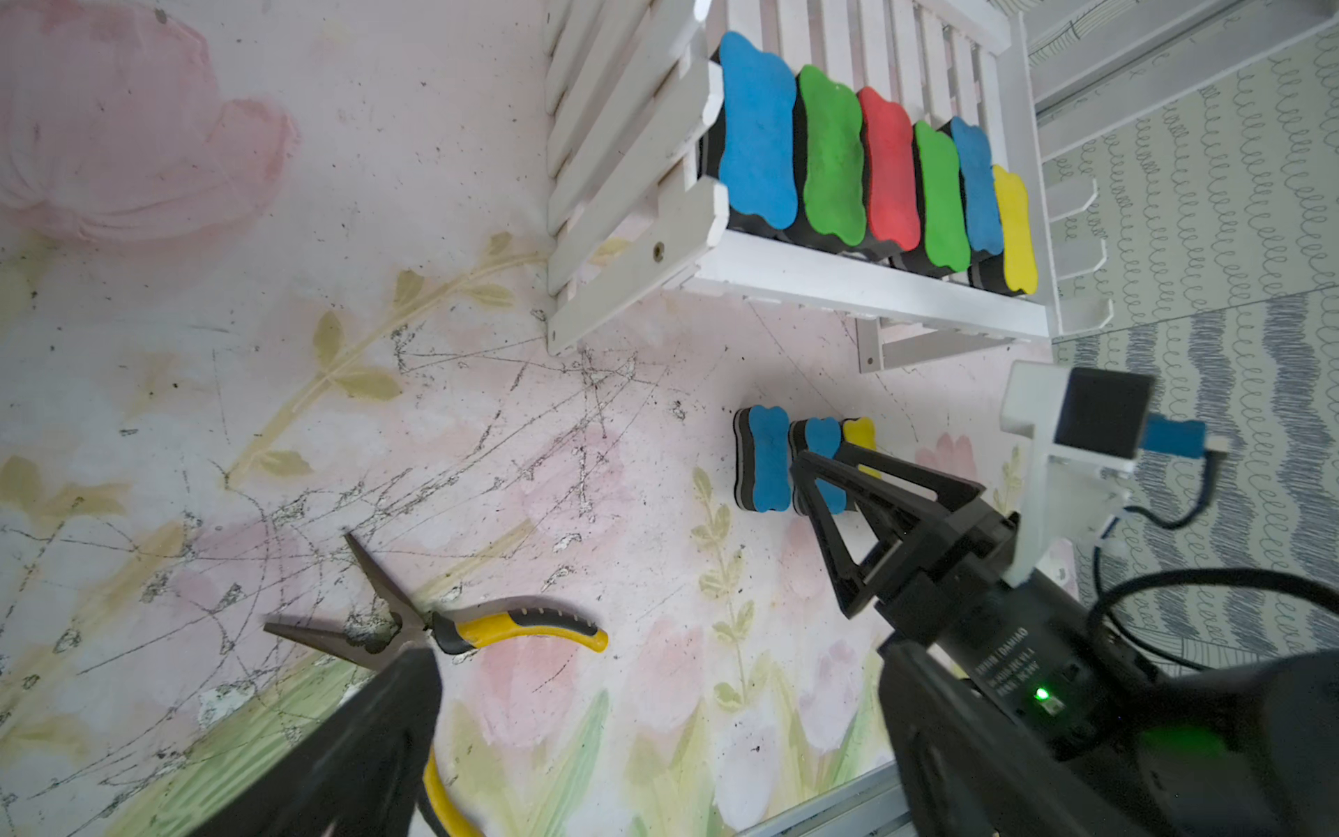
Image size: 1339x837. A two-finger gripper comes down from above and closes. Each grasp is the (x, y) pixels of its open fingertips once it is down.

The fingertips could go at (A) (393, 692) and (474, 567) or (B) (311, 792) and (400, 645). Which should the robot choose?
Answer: A

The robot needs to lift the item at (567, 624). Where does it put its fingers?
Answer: [[439, 670], [478, 585]]

